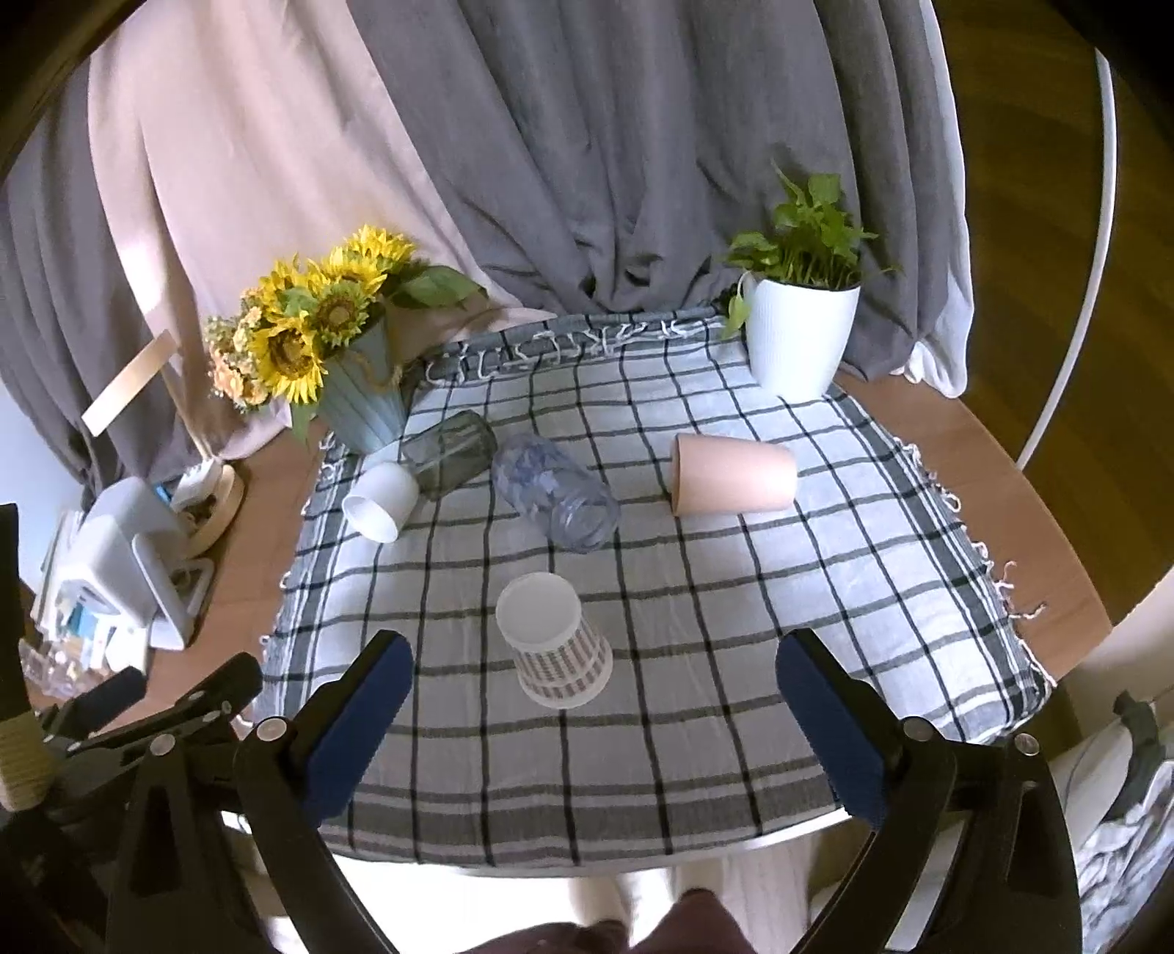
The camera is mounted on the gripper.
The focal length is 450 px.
- If the arm adds an item to the left end of the row formed by the sunflower vase and the pink cup @ (734, 473), which one does it go next to, the pink cup @ (734, 473) or the sunflower vase?
= the sunflower vase
- When pixel columns are numbered from the left, which object has the smaller column index, the sunflower vase or the pink cup @ (734, 473)?
= the sunflower vase
- Suppose the white plant pot @ (799, 338) gets bumped rightward in the photo. Does that move it toward the centre?
= no
